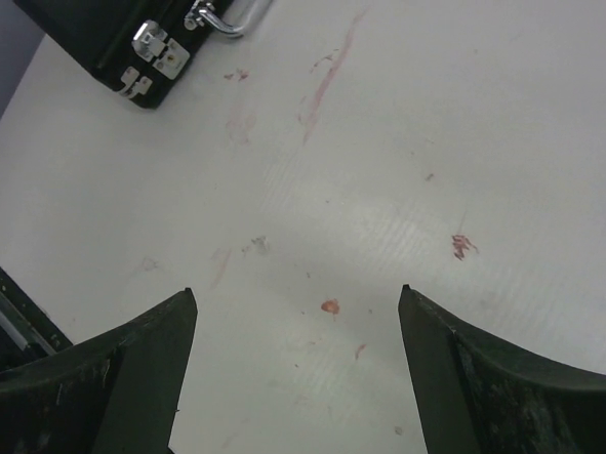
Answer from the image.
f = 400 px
How deep is the silver handle @ (234,31) relative to the fingertips, in the gripper's pointing direction? No need to be exact.
Answer: 28 centimetres.
Is the silver handle @ (234,31) left or right of the gripper, and by how much? No need to be exact.
Answer: Left by 6 centimetres.
